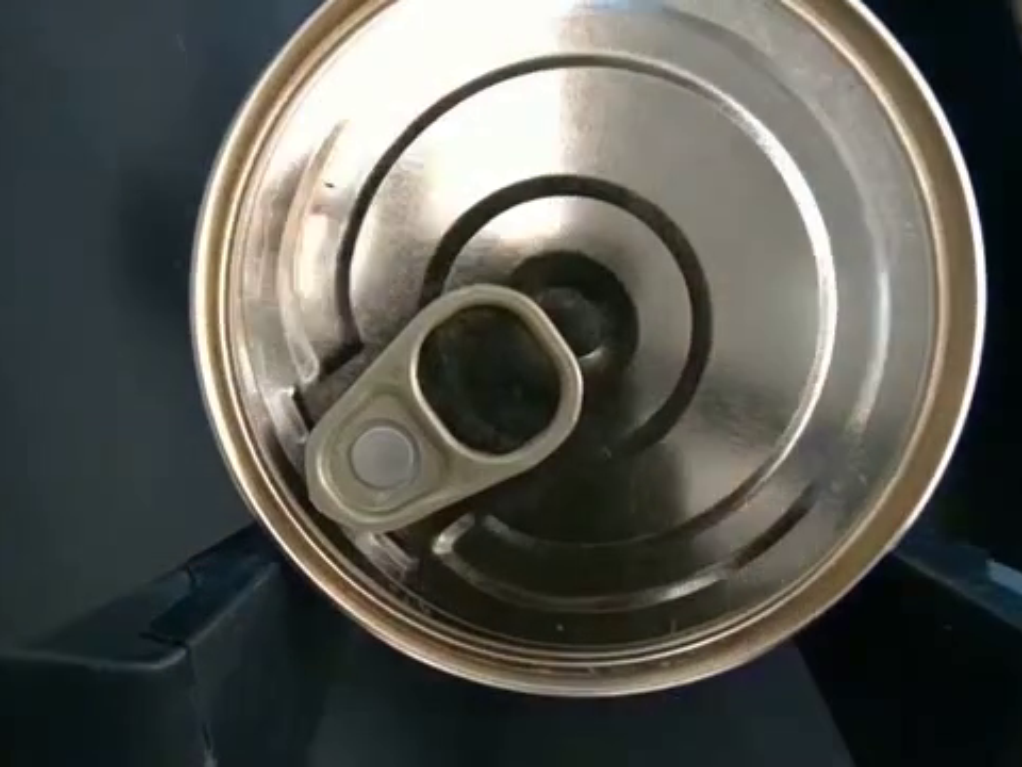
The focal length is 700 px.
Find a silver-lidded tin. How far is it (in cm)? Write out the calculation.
Position in the image: (654, 173)
Edge pixels: (196, 348), (978, 348)
Size in pixels = 978 - 196 = 782 px
Real size ≈ 8.9 cm
Distance = focal length · real size / size in pixels = 700 · 8.9 / 782 = 8.0 cm
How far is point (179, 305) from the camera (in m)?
0.18
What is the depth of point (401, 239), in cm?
8.8
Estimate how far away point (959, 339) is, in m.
0.08
